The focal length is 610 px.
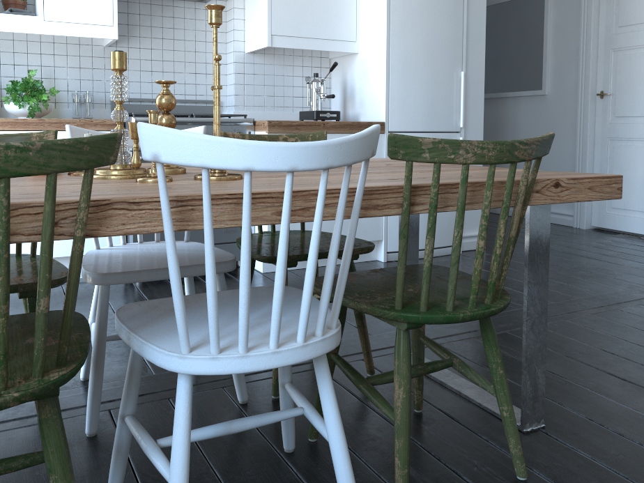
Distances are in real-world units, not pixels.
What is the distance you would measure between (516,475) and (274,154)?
1.06 metres

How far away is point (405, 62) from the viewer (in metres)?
3.70

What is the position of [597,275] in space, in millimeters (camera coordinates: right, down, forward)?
(1583, 193, 3568)

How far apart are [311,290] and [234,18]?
10.5 ft

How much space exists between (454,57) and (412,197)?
9.52ft

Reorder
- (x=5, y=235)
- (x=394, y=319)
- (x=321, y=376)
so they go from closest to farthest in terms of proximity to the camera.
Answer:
1. (x=5, y=235)
2. (x=321, y=376)
3. (x=394, y=319)

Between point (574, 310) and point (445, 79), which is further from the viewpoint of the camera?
point (445, 79)

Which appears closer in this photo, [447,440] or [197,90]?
[447,440]

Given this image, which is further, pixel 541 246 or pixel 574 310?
pixel 574 310

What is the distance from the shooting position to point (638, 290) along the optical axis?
3.25 meters

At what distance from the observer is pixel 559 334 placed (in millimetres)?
2570

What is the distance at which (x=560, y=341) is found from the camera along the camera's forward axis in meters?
2.49

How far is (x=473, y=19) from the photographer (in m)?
4.00

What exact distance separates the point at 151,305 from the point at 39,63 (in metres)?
2.78

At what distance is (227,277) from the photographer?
348cm

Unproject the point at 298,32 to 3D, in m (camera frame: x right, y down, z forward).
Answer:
(-0.15, -1.30, 3.70)

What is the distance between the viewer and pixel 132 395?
1.38 metres

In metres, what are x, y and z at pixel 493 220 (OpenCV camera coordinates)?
(1.57, -0.19, 5.65)

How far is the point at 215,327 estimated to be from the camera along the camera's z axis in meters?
1.07

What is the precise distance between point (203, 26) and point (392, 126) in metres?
1.42

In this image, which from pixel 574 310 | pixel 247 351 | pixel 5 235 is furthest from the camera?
pixel 574 310

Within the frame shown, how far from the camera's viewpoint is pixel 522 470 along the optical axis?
1.53 meters

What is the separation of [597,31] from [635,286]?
259cm
